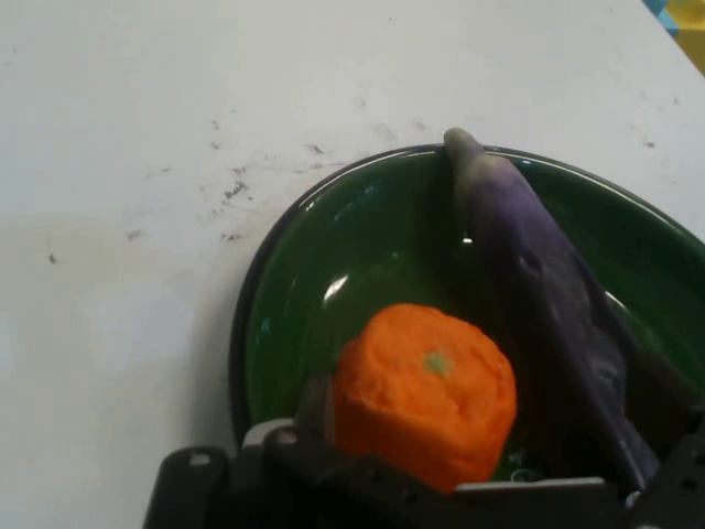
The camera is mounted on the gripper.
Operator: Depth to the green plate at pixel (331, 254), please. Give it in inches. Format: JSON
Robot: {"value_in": 10.4}
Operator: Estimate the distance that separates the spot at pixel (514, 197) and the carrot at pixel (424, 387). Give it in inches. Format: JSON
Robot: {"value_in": 4.0}
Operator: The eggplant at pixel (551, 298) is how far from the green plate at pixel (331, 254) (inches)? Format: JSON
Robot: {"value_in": 3.4}
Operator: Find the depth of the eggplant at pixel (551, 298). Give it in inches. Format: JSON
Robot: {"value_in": 9.6}
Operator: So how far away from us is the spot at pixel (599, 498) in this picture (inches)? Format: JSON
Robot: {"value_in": 4.2}
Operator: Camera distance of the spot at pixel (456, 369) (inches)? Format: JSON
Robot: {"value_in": 8.0}
